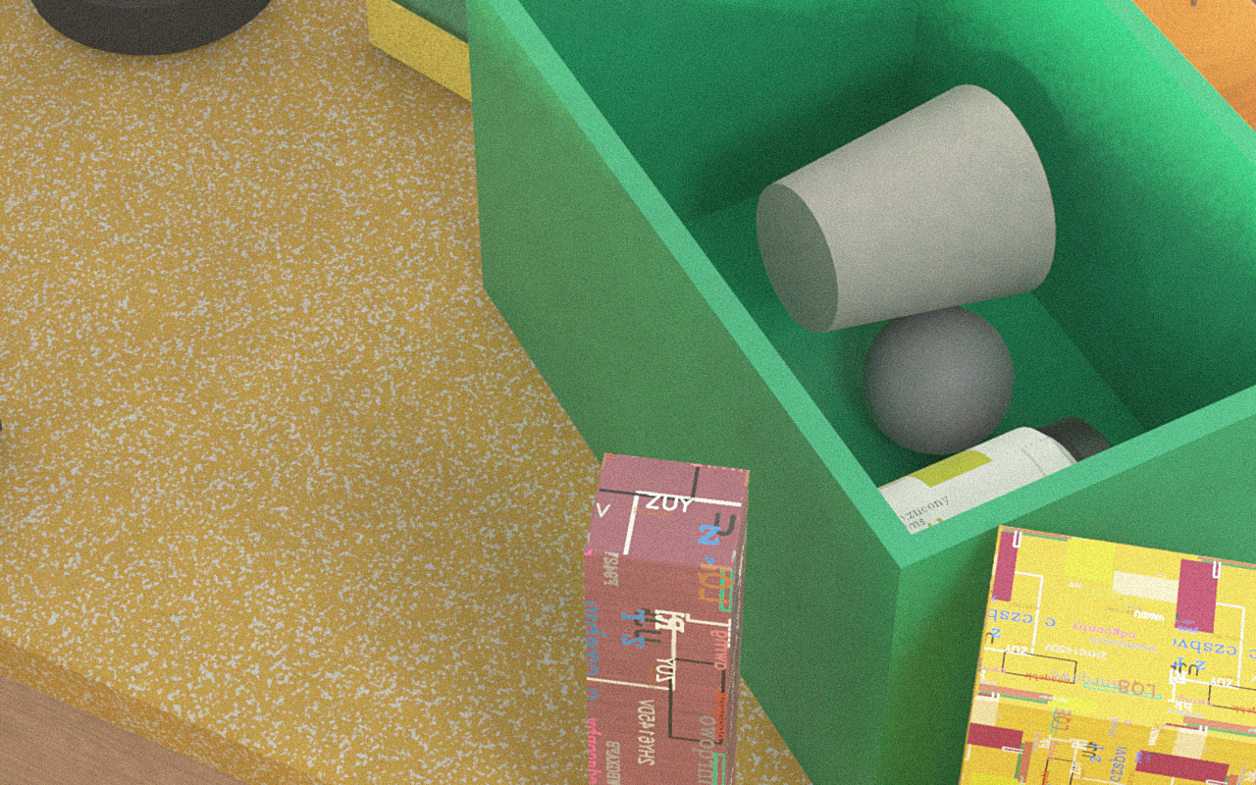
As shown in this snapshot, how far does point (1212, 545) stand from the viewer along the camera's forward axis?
3.133 ft

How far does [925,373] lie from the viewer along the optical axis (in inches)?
42.12

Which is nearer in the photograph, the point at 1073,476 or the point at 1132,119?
the point at 1073,476

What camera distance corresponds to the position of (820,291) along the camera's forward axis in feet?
3.45

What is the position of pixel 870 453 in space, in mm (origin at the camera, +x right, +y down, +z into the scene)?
(92, 23, 1110)

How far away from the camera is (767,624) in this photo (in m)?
1.00

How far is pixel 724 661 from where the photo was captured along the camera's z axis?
892mm

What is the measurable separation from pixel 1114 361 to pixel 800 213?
0.507 feet

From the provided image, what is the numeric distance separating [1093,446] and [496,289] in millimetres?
255

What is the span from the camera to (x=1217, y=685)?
0.83 metres

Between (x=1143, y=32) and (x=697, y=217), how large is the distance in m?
0.23

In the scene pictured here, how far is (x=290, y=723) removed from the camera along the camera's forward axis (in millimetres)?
1036

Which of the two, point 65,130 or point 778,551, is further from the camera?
point 65,130

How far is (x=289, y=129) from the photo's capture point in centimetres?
122.7

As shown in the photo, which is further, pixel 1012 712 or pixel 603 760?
pixel 603 760

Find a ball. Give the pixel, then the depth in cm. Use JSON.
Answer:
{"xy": [937, 380], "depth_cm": 106.9}

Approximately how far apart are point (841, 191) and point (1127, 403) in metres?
0.16

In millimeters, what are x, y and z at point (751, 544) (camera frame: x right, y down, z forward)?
(41, 51, 985)
